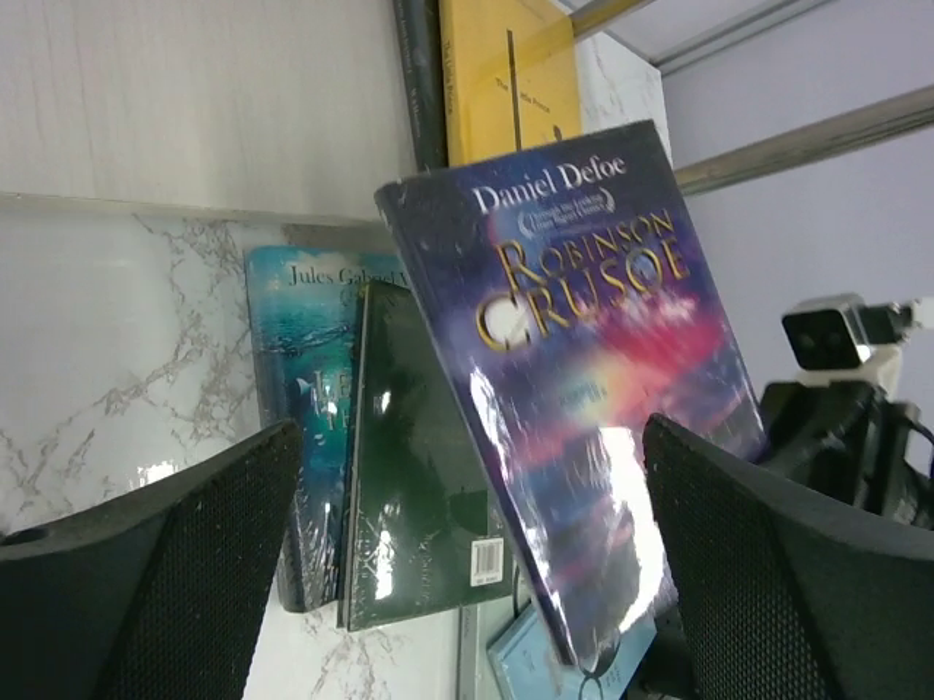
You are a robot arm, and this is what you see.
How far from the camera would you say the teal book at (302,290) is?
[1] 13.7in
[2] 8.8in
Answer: [1] 13.7in
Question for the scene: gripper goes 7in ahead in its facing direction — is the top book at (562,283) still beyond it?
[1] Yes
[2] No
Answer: [2] No
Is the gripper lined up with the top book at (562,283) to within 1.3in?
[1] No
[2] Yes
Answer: [1] No
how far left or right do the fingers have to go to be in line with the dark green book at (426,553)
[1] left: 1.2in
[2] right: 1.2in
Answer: [1] left: 1.2in
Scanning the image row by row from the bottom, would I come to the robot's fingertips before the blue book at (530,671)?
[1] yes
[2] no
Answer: [2] no
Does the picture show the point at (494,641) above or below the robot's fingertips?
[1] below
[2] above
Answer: [1] below
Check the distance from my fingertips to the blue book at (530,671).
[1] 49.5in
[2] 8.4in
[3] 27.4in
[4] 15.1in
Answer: [4] 15.1in
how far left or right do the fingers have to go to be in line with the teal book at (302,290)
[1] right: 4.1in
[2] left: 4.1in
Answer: [2] left: 4.1in
